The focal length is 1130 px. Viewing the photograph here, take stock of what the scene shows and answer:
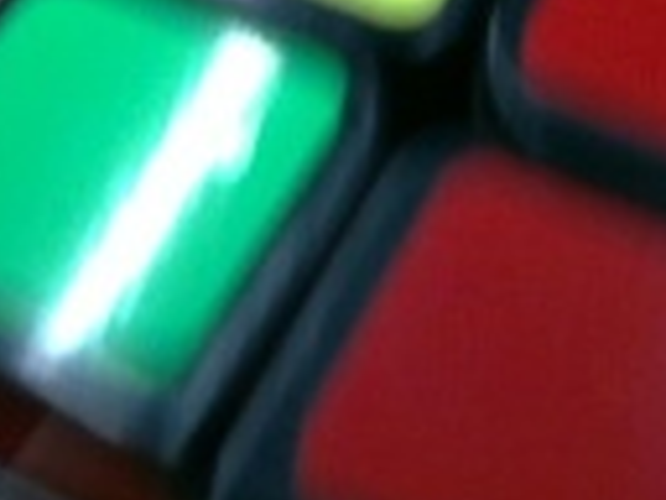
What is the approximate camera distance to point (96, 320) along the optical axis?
52mm

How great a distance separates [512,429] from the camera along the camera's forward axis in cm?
4.9

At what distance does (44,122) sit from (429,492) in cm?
2.6

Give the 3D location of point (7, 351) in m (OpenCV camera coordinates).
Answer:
(-0.015, 0.005, 0.052)

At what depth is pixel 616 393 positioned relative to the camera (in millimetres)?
49

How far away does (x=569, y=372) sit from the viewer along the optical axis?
50 mm

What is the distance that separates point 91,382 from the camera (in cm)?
5.1

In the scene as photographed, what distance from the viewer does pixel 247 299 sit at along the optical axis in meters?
0.053

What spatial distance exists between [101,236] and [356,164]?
0.013m

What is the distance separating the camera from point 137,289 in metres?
0.053

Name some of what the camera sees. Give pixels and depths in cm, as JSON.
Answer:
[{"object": "cube", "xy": [647, 289], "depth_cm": 5.1}]

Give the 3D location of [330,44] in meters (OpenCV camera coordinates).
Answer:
(0.000, -0.010, 0.058)

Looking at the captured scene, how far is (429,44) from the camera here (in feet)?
0.189
